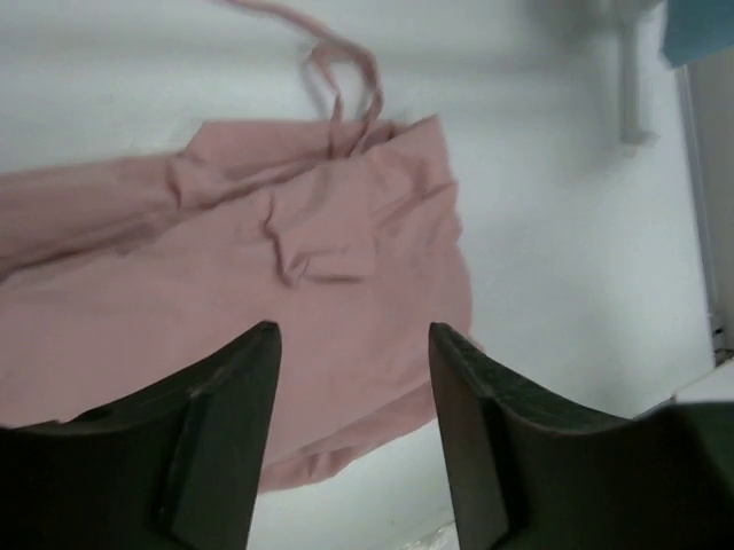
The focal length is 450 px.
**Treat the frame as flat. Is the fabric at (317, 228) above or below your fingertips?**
above

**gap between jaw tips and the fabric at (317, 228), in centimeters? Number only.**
18.4

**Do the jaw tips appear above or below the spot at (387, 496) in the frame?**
above

